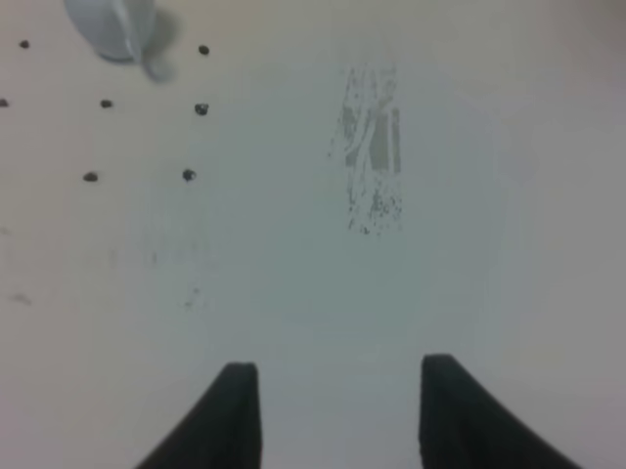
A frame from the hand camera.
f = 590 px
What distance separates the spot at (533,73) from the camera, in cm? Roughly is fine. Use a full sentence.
From the lens, the spot at (533,73) is about 50 centimetres away.
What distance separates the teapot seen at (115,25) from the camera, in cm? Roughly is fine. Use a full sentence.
From the lens, the teapot seen at (115,25) is about 47 centimetres away.
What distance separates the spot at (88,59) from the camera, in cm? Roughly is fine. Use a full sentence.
From the lens, the spot at (88,59) is about 52 centimetres away.
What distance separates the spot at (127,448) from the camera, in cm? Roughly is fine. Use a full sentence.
From the lens, the spot at (127,448) is about 10 centimetres away.
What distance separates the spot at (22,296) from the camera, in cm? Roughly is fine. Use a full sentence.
From the lens, the spot at (22,296) is about 40 centimetres away.
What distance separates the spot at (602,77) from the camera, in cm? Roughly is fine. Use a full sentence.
From the lens, the spot at (602,77) is about 50 centimetres away.
